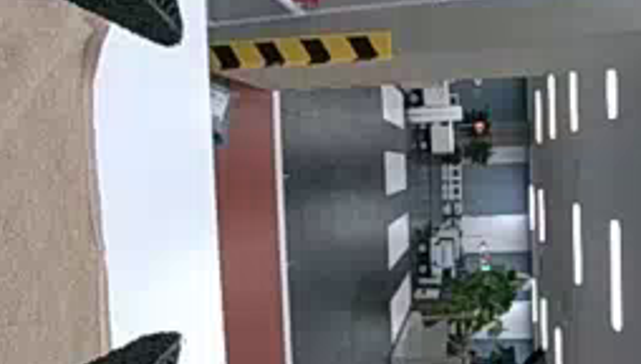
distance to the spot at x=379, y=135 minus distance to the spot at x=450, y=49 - 4.41 meters
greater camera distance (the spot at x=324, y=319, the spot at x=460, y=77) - the spot at x=324, y=319
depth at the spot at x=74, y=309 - 0.43 meters
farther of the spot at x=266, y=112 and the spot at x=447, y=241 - the spot at x=447, y=241
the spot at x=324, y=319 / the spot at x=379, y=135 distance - 2.97 meters
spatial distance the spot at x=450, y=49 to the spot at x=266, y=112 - 1.33 meters
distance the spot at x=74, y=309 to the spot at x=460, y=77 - 2.48 meters
